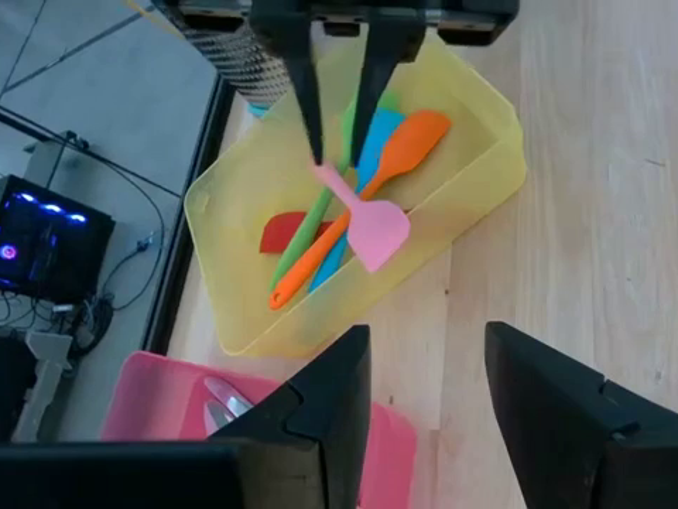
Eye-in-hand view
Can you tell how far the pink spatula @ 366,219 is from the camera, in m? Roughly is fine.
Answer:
Somewhere near 0.29m.
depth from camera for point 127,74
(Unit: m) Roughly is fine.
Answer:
Depth: 2.91m.
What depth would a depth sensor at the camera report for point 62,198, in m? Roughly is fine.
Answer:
It's roughly 2.26m from the lens.
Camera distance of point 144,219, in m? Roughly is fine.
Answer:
Around 2.24m.
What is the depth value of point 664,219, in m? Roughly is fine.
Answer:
About 0.25m.
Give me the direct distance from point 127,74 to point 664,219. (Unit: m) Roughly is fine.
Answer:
My estimate is 3.22m.
